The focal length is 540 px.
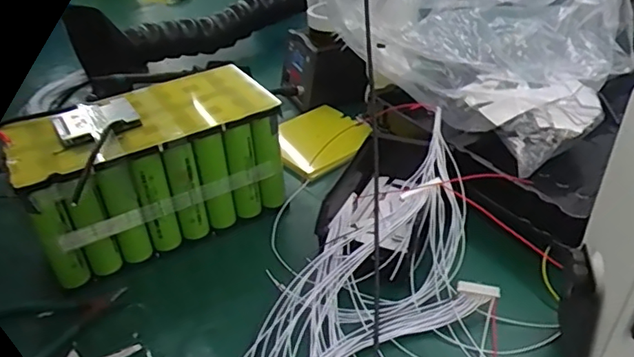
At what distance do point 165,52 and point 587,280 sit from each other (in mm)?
787

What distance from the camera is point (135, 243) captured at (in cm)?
57.1

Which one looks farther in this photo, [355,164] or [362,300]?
[355,164]

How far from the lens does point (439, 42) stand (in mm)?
580

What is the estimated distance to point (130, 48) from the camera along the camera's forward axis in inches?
36.29

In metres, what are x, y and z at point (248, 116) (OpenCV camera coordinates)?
(-0.073, -0.067, 0.576)

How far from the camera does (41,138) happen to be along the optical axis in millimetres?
536

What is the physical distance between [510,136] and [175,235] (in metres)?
0.397

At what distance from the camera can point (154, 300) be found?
54.9 cm

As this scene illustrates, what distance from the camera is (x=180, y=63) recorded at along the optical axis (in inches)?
38.96

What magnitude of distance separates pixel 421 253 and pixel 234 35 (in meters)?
0.697

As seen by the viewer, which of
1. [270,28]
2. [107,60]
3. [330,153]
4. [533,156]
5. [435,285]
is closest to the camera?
[435,285]

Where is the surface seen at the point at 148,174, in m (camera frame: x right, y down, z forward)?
(-0.169, -0.004, 0.539)

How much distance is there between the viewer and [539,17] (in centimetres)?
64.2

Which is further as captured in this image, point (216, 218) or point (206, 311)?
point (216, 218)

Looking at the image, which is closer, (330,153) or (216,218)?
(216,218)

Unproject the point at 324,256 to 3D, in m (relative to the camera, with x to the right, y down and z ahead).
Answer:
(0.007, 0.076, 0.533)

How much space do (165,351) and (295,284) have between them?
13.6cm

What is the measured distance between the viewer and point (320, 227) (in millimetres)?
555

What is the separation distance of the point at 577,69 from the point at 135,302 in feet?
1.772

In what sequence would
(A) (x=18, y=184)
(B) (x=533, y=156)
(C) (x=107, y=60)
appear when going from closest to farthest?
(A) (x=18, y=184) < (B) (x=533, y=156) < (C) (x=107, y=60)

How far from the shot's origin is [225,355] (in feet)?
1.597

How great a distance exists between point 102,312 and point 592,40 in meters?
0.606
